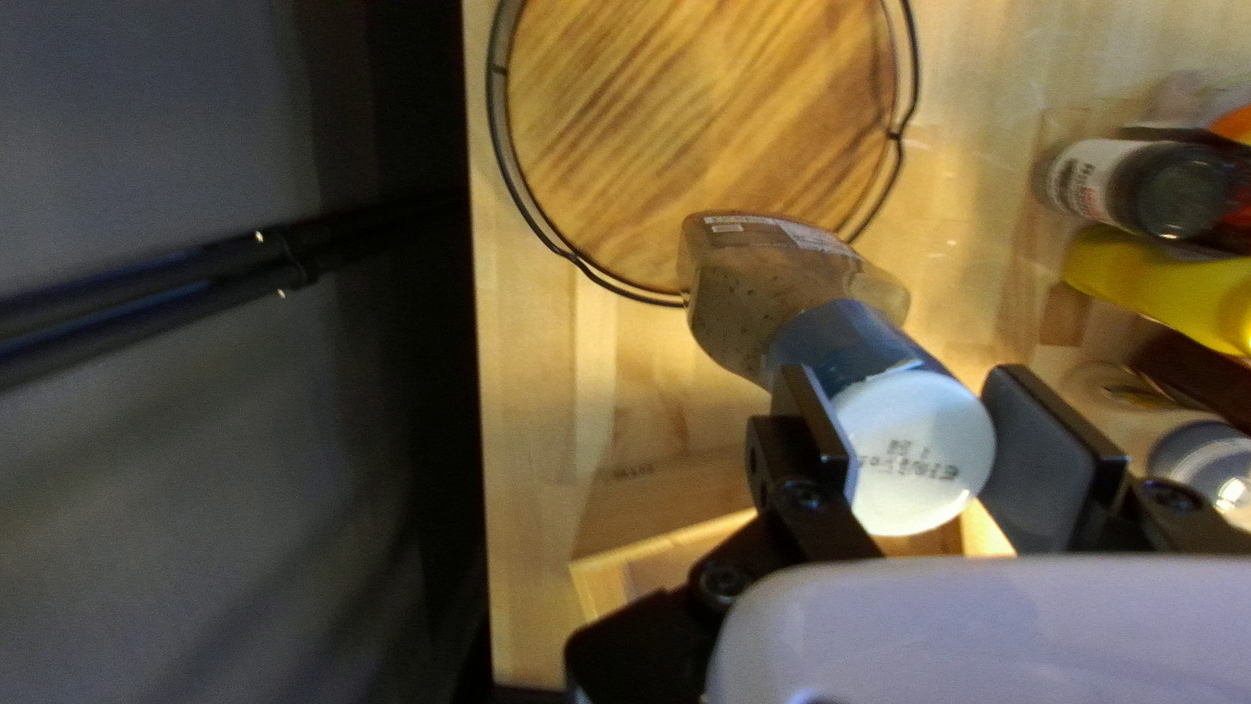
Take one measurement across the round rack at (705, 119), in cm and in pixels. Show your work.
Physical size: about 25.1 cm
Opposite edges: (499, 153), (900, 153)
Apparent size = 900 - 499 = 401 px
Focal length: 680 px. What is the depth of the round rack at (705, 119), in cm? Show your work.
Distance = focal length * physical size / apparent size = 680 * 25.1 / 401 = 42.6 cm
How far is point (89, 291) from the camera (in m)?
0.37
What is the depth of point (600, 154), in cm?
42.3
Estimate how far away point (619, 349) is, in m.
0.49
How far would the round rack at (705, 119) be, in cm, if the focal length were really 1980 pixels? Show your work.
Distance = focal length * physical size / apparent size = 1980 * 25.1 / 401 = 123.9 cm
